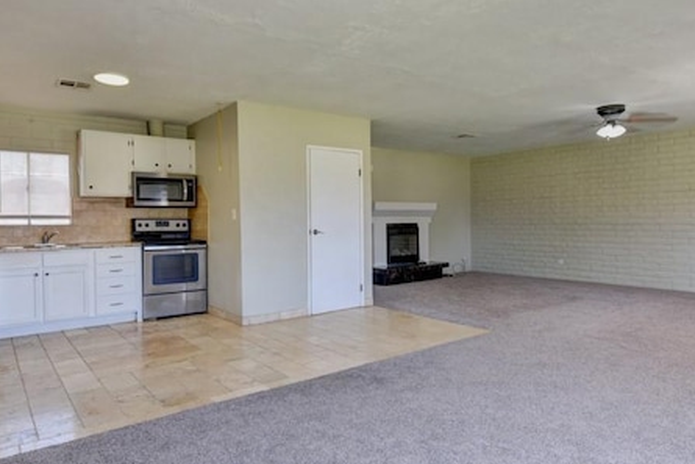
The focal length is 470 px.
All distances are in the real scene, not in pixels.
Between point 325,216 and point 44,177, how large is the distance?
309 centimetres

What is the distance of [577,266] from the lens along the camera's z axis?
821 cm

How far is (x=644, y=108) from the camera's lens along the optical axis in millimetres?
5473

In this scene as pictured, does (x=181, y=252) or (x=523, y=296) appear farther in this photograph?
(x=523, y=296)

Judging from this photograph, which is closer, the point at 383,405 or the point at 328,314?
the point at 383,405

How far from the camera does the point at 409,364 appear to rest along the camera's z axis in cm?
360

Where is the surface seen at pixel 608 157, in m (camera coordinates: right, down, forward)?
(4.20, -1.22, 7.76)

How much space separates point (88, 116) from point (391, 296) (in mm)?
4462

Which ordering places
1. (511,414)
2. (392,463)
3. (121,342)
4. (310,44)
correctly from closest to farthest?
(392,463)
(511,414)
(310,44)
(121,342)

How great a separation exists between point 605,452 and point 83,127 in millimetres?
5583

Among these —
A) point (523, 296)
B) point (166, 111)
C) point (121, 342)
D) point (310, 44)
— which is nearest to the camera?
point (310, 44)

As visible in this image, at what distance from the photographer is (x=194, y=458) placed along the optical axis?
219 cm

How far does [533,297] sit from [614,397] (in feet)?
12.1

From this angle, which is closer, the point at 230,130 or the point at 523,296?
the point at 230,130

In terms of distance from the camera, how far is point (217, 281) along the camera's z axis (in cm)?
522

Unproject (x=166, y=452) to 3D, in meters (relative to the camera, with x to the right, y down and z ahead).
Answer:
(-0.88, 1.06, 2.24)

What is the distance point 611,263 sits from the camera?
780cm

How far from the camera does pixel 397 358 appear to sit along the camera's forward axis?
376cm

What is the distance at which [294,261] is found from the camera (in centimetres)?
515

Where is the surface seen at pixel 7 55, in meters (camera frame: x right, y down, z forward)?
(-2.45, -1.27, 3.20)

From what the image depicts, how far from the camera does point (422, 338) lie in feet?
14.4

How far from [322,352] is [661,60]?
356 centimetres

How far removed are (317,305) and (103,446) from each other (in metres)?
3.20
